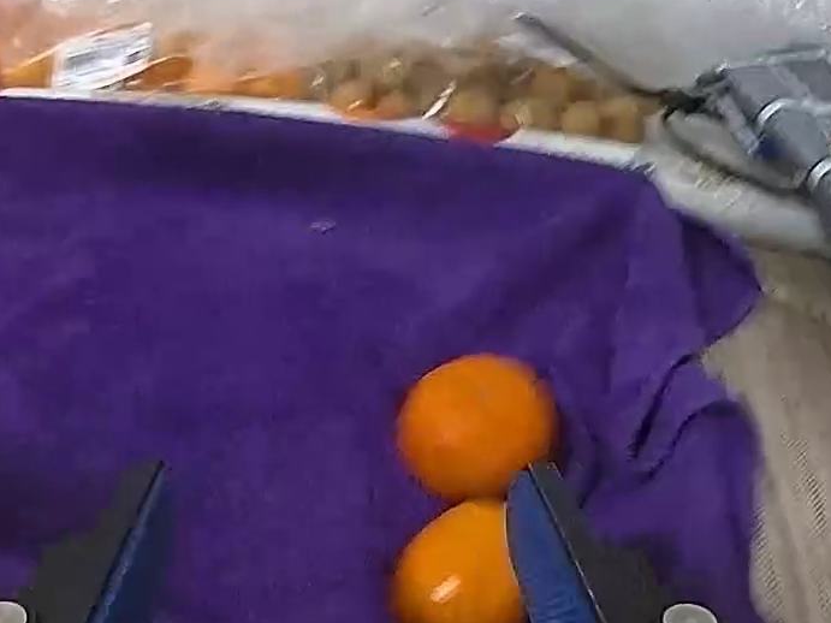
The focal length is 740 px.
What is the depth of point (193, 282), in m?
0.257
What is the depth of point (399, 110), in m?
0.330
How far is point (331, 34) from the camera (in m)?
0.340
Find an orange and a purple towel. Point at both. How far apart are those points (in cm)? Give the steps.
Orange: pixel (476, 416), depth ≈ 17.5 cm
Purple towel: pixel (95, 286), depth ≈ 25.4 cm
Gap in the image plane ≈ 12.5 cm
Depth gap = 25.4 - 17.5 = 7.9 cm
Straight-line distance = √(gap in the image plane² + depth gap²) = √(12.5² + 7.9²) = 14.8 cm
